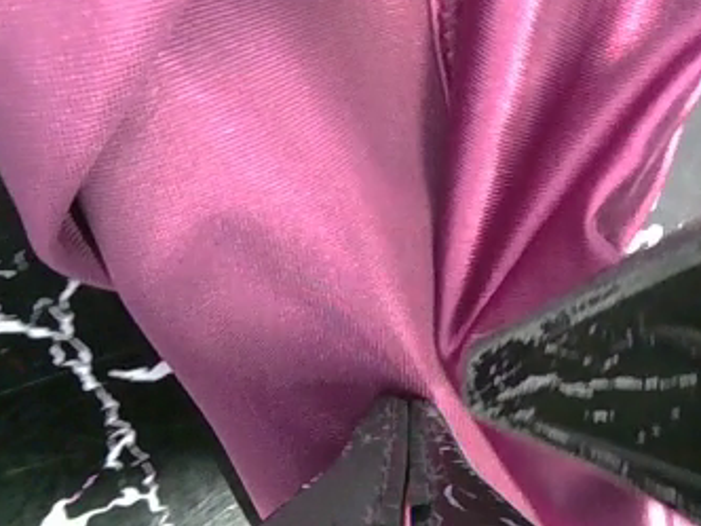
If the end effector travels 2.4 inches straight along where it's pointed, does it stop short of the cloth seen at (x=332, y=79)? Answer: no
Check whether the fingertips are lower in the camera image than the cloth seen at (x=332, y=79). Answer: Yes.
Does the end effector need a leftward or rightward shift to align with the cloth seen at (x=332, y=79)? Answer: Left.
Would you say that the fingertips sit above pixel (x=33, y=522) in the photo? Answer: Yes.
